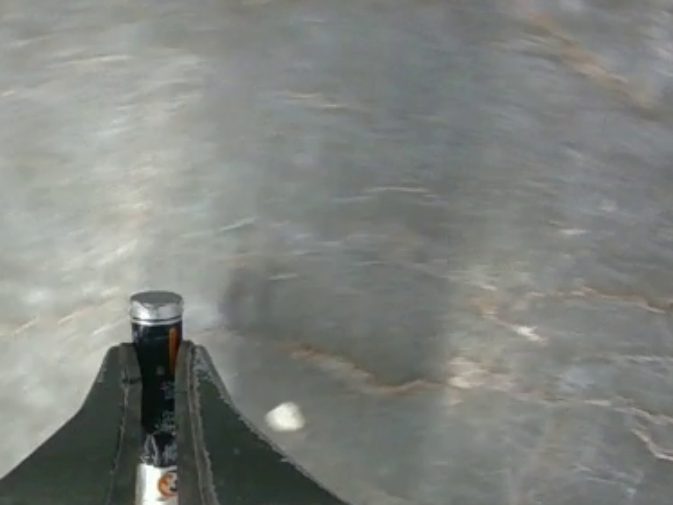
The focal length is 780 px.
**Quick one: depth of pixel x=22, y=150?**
~17.6 centimetres

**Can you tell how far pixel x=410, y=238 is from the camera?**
~17.3 centimetres

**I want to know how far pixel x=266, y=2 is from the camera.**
~17.0 centimetres

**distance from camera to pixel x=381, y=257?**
~17.4 centimetres

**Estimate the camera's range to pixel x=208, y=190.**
~17.5 centimetres

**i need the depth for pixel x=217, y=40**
~17.1 centimetres

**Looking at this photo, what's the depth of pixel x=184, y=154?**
~17.4 centimetres

